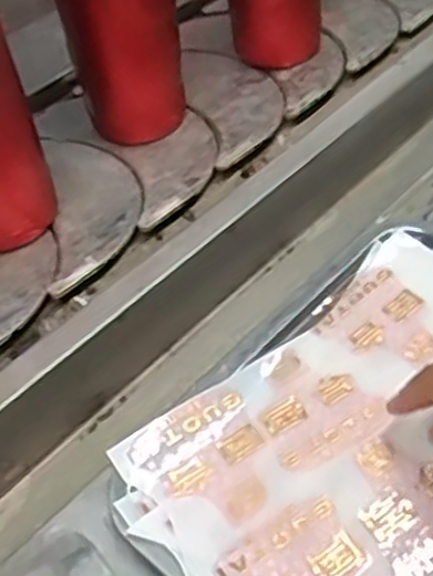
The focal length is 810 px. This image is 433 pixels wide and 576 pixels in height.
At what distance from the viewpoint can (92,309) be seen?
0.52 meters

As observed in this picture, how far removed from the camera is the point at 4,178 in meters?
0.53

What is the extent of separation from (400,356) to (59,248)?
0.24 m

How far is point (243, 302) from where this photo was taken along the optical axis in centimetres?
57.9

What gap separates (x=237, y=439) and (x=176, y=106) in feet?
0.93

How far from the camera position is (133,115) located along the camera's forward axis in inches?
24.08

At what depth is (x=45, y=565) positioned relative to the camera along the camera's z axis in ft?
1.25

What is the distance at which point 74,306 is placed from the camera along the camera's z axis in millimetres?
528

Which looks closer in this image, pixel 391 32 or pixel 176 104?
pixel 176 104

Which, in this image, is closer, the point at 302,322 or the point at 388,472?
the point at 388,472

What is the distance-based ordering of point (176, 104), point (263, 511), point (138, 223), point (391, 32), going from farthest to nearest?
1. point (391, 32)
2. point (176, 104)
3. point (138, 223)
4. point (263, 511)

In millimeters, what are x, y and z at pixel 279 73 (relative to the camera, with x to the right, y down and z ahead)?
(53, -180, 670)

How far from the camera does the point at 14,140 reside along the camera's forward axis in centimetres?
52.3

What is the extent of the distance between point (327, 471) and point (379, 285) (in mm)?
139

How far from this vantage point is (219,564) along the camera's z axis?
40.2cm

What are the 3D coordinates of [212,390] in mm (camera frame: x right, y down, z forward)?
(-2, 60, 471)

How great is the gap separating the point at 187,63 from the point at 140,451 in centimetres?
37.2

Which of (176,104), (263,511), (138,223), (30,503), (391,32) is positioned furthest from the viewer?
(391,32)

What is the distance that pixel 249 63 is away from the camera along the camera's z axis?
2.230 ft

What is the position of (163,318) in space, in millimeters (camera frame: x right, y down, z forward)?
(-35, 21, 545)

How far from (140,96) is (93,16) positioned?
0.07 metres

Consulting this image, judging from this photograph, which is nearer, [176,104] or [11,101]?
[11,101]

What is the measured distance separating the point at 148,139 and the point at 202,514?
0.31m
